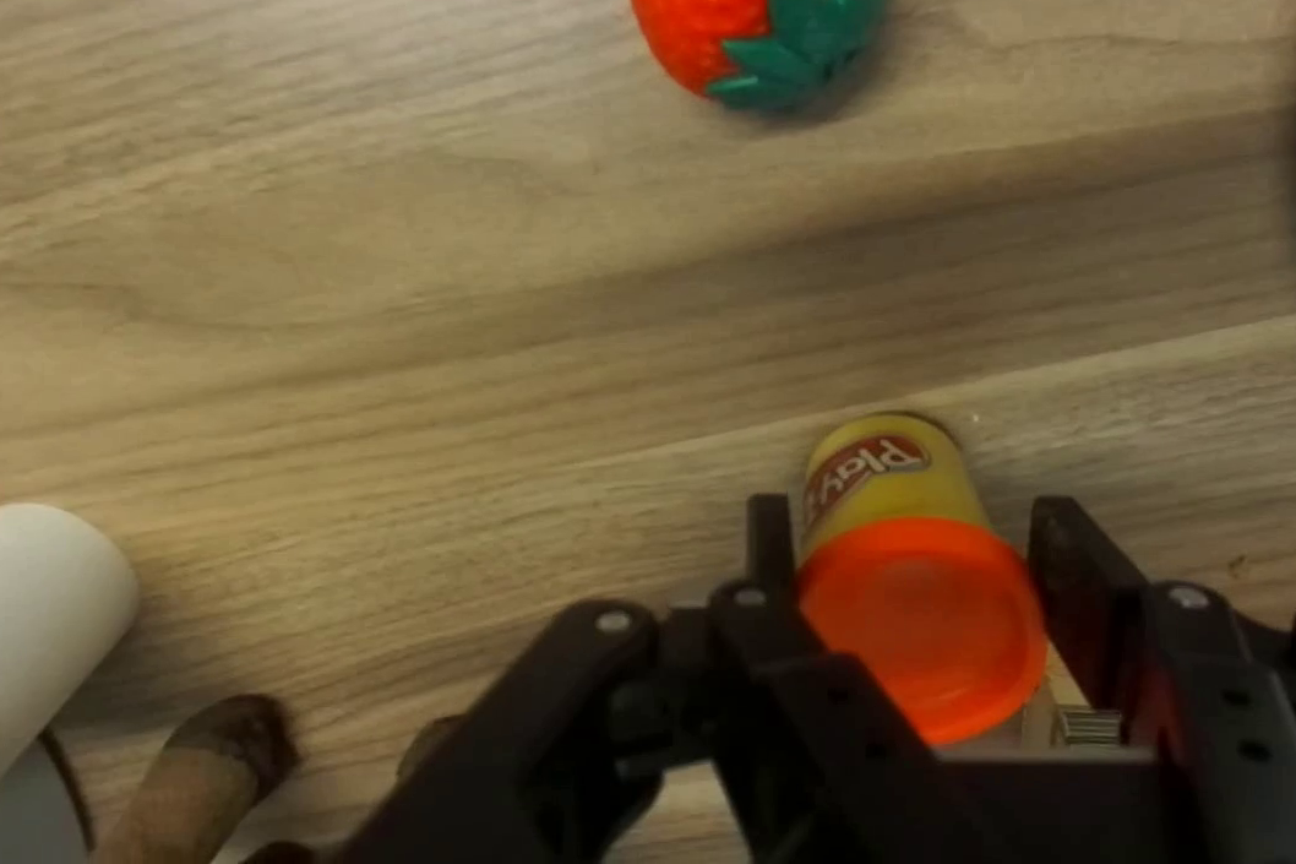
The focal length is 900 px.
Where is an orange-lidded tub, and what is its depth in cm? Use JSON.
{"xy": [913, 581], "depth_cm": 15.4}
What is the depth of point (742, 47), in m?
0.138
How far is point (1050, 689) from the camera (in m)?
0.213
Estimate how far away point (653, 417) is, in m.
0.212
